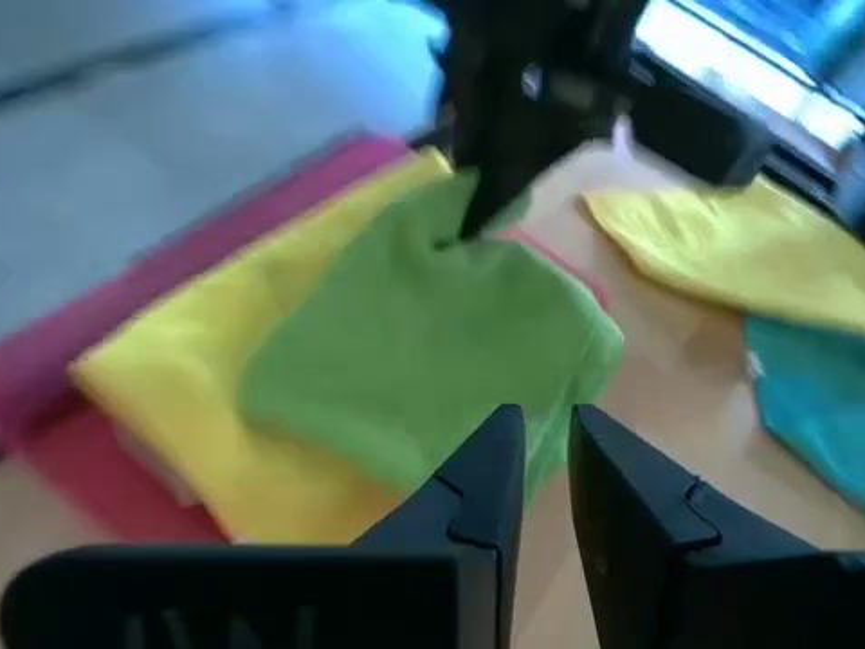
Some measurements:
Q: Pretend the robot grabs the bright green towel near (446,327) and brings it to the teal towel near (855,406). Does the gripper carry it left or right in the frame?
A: right
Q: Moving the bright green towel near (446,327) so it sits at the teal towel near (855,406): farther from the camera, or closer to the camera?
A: farther
